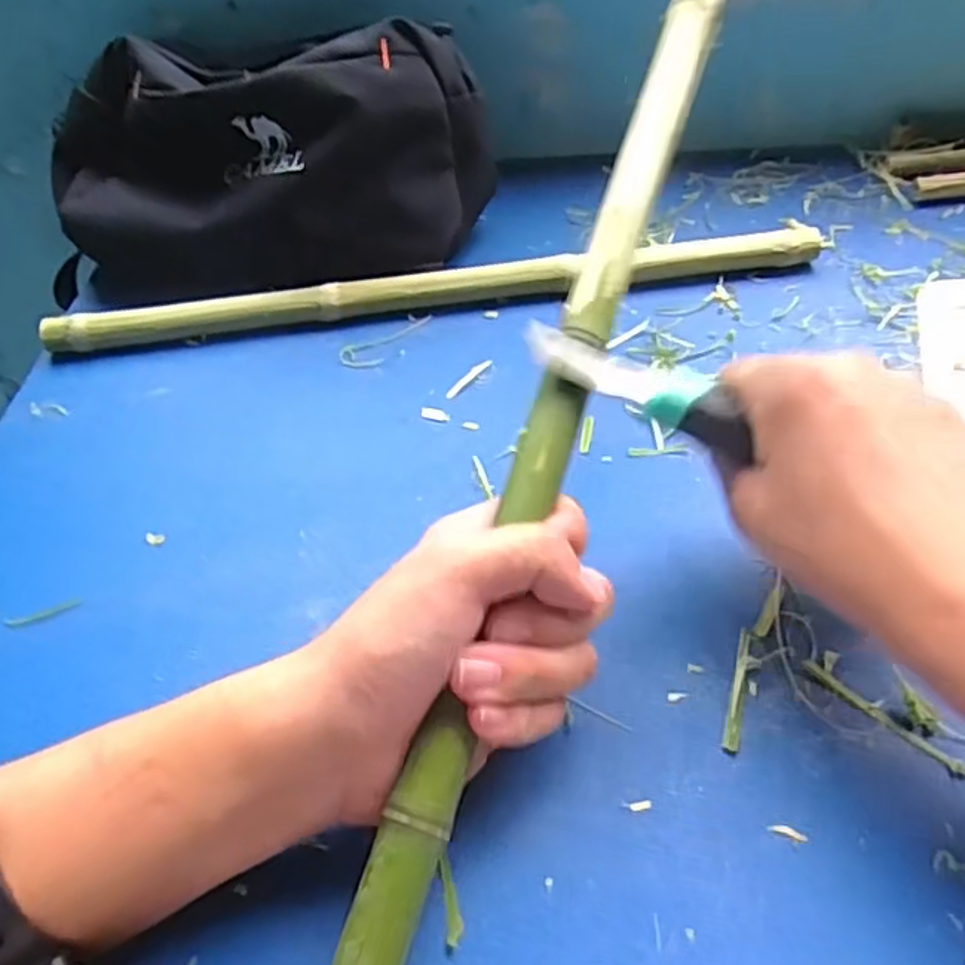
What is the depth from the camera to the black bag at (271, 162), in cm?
53.4
